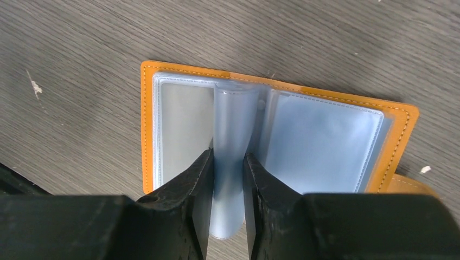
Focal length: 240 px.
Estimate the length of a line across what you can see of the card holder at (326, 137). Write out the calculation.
True size ≈ 18.6 cm
Opposite edges: (141, 142), (425, 185)
Size in pixels = sqrt((425 - 141)^2 + (185 - 142)^2) = 287 px
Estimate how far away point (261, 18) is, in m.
0.13
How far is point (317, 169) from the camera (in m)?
0.14
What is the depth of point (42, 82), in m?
0.18
